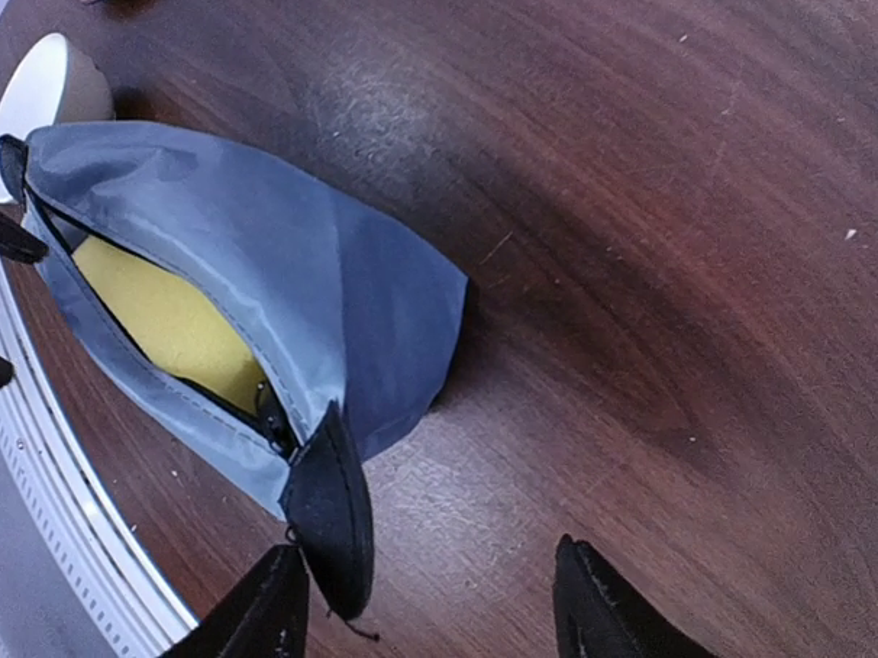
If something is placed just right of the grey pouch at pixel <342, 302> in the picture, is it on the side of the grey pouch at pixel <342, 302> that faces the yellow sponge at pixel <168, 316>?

No.

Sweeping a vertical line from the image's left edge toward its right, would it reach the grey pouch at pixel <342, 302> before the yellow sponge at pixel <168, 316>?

No.

